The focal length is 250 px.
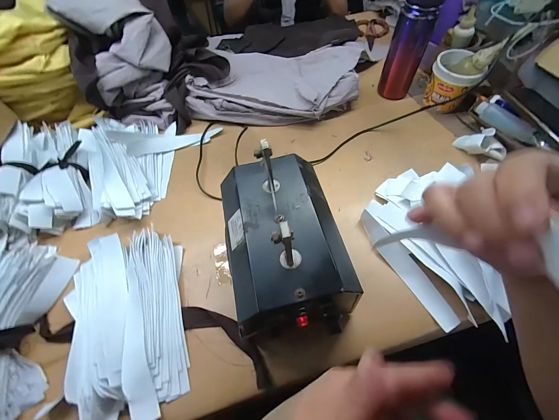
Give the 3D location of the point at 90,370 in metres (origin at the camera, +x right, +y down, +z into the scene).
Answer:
(-0.232, 0.197, 0.313)

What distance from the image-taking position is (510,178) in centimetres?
11.9

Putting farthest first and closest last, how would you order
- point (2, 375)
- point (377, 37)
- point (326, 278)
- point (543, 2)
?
point (377, 37), point (543, 2), point (2, 375), point (326, 278)

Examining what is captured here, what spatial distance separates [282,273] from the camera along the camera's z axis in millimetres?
249

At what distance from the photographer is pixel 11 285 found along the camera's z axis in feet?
1.180

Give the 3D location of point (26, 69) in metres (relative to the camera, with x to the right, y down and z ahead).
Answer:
(-0.463, -0.257, 0.464)

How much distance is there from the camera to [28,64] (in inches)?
18.22

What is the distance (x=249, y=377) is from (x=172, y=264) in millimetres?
205

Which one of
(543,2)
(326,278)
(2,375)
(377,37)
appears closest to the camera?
(326,278)

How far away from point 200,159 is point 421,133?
481mm

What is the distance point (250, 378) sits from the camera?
32.8 centimetres

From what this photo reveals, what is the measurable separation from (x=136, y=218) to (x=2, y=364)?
0.244 meters

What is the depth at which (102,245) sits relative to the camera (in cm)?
42.4

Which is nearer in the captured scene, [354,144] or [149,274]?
[149,274]

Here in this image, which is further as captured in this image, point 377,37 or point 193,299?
point 377,37

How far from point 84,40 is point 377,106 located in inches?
25.13

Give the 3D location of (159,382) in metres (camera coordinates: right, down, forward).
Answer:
(-0.156, 0.224, 0.331)

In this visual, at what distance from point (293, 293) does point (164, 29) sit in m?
0.601

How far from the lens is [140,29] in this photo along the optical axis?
49.2 cm

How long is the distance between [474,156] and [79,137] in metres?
0.806

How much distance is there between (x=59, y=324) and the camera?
1.297ft

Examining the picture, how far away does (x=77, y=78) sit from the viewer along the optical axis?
49.3 cm

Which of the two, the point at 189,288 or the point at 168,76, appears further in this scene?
the point at 168,76
